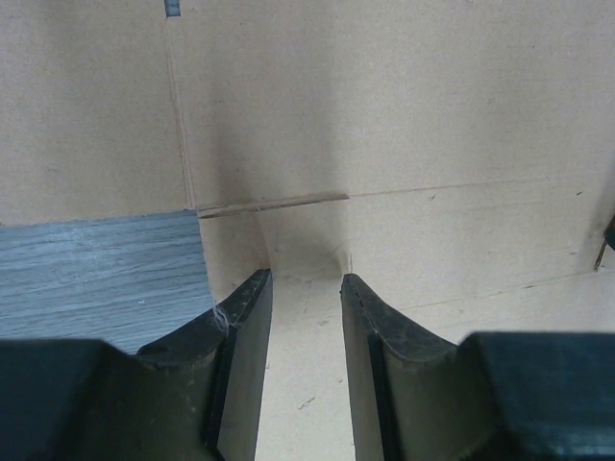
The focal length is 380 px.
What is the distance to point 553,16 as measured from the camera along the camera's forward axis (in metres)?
0.136

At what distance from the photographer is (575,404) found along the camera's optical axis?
0.031 meters

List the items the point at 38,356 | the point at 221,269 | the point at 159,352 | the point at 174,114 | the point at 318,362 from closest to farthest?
the point at 38,356 → the point at 159,352 → the point at 174,114 → the point at 221,269 → the point at 318,362

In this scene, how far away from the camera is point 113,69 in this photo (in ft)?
0.360

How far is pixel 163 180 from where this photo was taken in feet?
0.414

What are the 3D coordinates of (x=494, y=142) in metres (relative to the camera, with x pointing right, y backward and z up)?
(0.075, -0.152, 0.036)

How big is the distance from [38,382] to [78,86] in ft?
0.342

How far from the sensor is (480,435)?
0.123 ft

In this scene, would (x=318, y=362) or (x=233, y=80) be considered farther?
(x=318, y=362)

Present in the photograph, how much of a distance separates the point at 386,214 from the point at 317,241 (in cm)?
3.0

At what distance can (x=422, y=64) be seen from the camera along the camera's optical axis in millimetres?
132

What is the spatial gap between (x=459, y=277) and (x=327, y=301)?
65 millimetres

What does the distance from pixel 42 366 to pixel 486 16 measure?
156mm

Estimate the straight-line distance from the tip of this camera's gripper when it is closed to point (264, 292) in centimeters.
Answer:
2.0

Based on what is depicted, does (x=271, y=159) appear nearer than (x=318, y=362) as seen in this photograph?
Yes

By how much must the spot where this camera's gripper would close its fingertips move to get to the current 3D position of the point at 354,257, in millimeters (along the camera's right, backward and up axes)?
(21, -9, 6)

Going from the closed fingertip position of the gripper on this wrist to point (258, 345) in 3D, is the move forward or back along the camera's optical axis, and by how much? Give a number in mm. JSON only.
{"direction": "back", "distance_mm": 32}

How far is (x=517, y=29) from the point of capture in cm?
13.4

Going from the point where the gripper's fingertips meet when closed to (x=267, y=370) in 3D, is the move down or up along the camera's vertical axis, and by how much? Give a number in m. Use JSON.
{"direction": "down", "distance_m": 0.046}

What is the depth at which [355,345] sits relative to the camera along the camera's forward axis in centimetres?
10.6

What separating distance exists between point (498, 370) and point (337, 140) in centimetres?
11.1

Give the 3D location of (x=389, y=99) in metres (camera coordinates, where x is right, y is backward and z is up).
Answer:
(0.029, -0.134, 0.047)

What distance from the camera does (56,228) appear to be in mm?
124

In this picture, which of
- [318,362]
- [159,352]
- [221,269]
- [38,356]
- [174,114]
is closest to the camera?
[38,356]

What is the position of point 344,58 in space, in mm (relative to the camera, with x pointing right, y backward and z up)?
(12, -124, 57)

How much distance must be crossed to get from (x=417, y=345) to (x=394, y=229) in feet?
0.282

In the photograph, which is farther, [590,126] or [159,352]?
[590,126]
